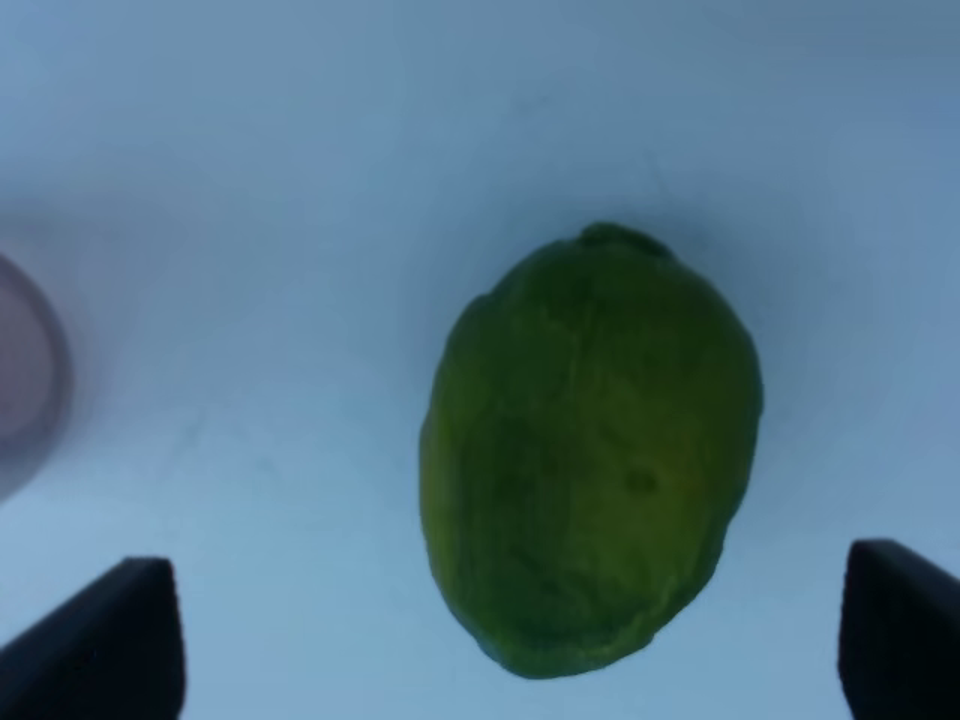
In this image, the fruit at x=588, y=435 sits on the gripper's right.
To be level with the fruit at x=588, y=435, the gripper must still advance 2.1 cm.
